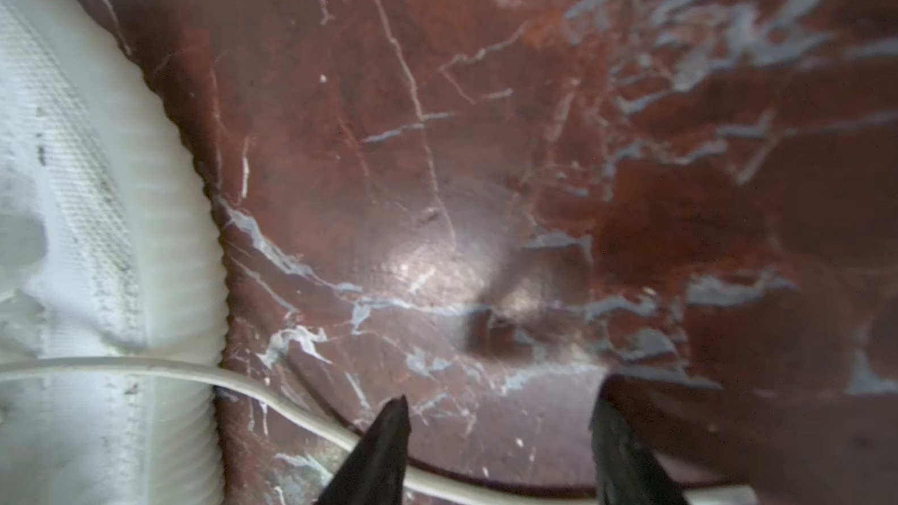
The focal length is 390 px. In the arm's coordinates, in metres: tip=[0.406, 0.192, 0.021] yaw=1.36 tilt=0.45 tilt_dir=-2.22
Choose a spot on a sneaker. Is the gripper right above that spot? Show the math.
Sneaker: pixel (93, 274)
Going straight down, the gripper lands at: (509, 383)
Gap right in the image ~ -0.124 m
Gap up in the image ~ 0.021 m
Image right, in the arm's axes = (cos(yaw), sin(yaw)) = (cos(1.36), sin(1.36)) = (0.209, 0.978)
Image up, in the arm's axes = (-sin(yaw), cos(yaw)) = (-0.978, 0.209)
Move = gap right * image right + gap up * image up = -0.124 * (0.209, 0.978) + 0.021 * (-0.978, 0.209) = (-0.046, -0.117) m
Target = tip + move = (0.406, 0.192) + (-0.046, -0.117) = (0.360, 0.075) m
Distance to move = sqrt((-0.046)**2 + (-0.117)**2) = 0.126 m
Lined up (within 0.02 m)? 0.126 >= 0.02, so no
